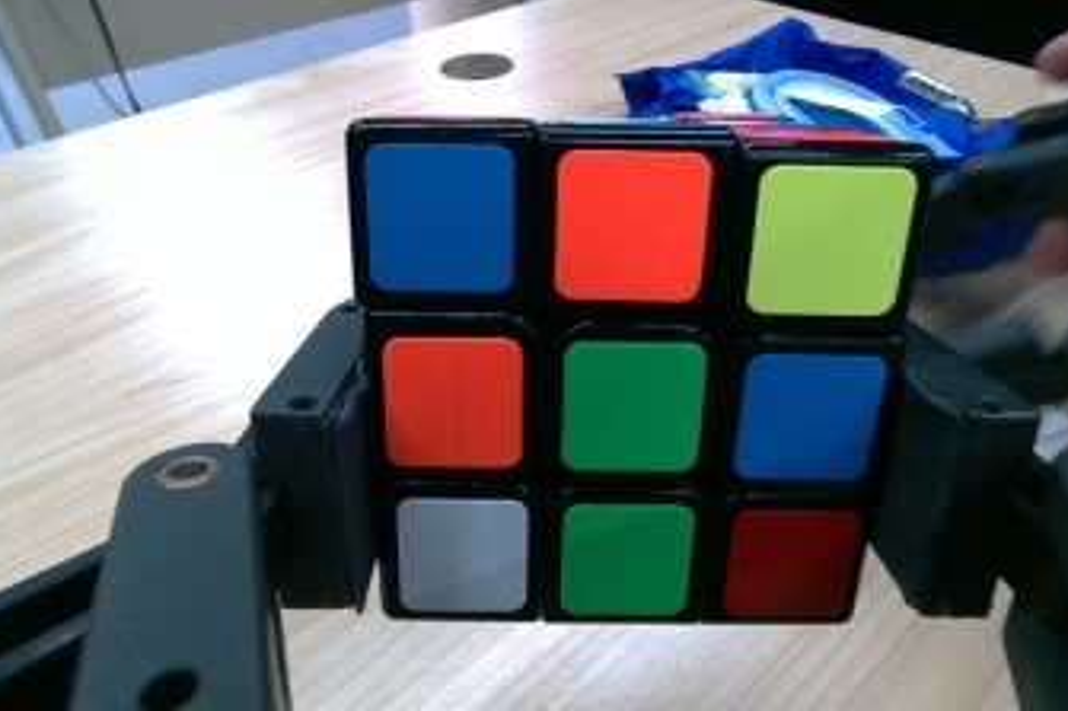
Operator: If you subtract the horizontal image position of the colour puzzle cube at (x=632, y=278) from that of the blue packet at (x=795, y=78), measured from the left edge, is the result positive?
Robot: yes
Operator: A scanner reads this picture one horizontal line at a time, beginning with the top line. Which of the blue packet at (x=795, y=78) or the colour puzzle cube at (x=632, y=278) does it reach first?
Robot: the blue packet
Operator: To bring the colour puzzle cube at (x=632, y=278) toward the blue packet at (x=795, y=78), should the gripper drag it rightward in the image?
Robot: yes
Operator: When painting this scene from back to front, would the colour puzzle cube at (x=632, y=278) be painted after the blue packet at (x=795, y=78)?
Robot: yes
